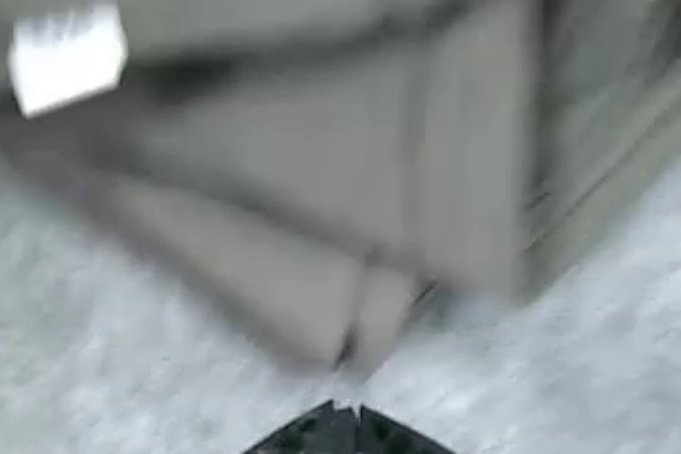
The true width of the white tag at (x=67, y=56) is 0.022 m.
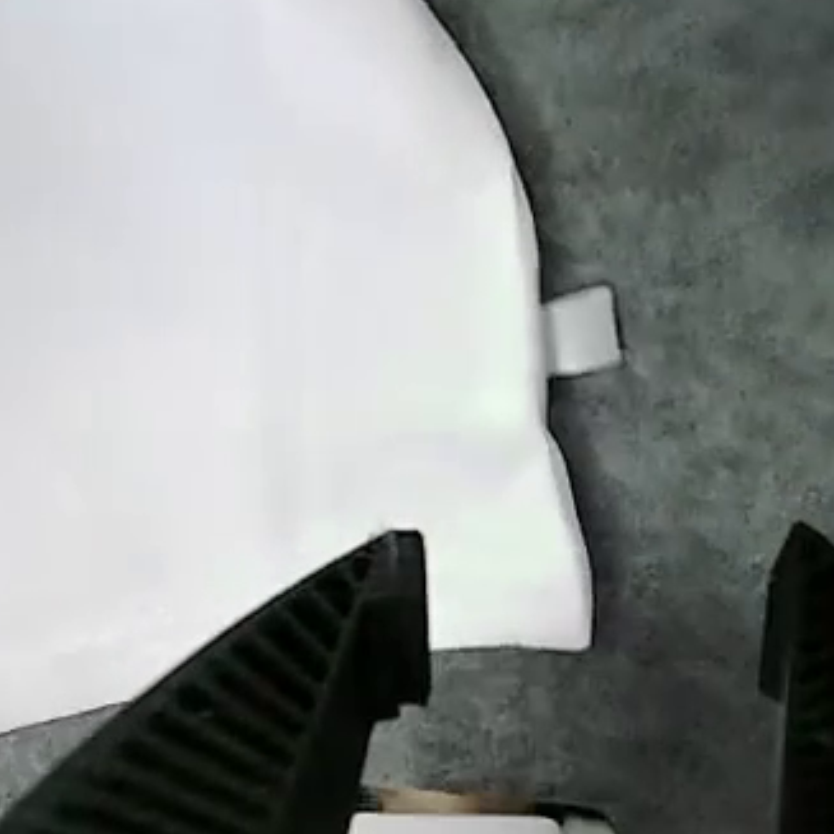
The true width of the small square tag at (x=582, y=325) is 0.014 m.
